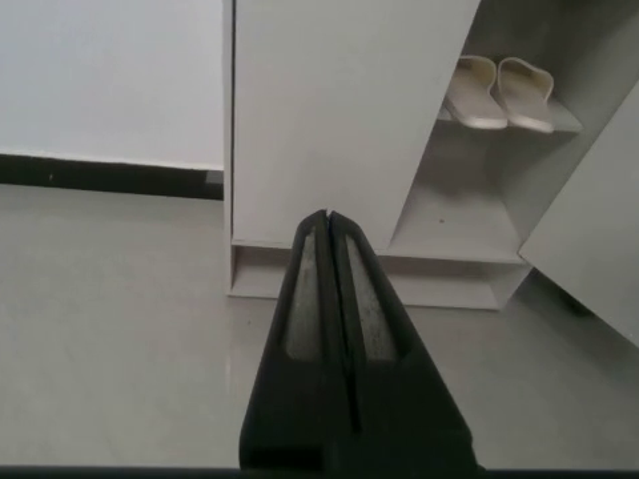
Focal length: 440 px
<question>What distance separates the spot at pixel column 192, row 208 from the camera?
A) 39.0 inches B) 62.8 inches C) 15.0 inches D) 24.2 inches</question>
<answer>A</answer>
<question>From where the camera is, is the spot at pixel column 615, row 242 the more distant one compared to the spot at pixel column 192, row 57?
A) No B) Yes</question>
<answer>A</answer>
<question>From where this photo was taken, how far away is the spot at pixel column 543, row 80?
A) 29.7 inches B) 14.3 inches C) 6.9 inches D) 61.4 inches</question>
<answer>A</answer>
<question>What is the distance between the camera and the spot at pixel column 471, row 65?
A) 18.8 inches B) 45.2 inches C) 12.1 inches D) 29.2 inches</question>
<answer>D</answer>
<question>Let me know the depth of the spot at pixel column 282, row 222.
A) 27.7 inches B) 13.0 inches</question>
<answer>A</answer>
<question>Distance from the spot at pixel column 192, row 57 to the spot at pixel column 471, row 65?
A) 6.9 inches B) 19.9 inches C) 11.8 inches D) 33.8 inches</question>
<answer>B</answer>
<question>the depth at the spot at pixel column 220, row 339?
A) 5.0 inches B) 16.9 inches C) 9.2 inches D) 30.9 inches</question>
<answer>D</answer>
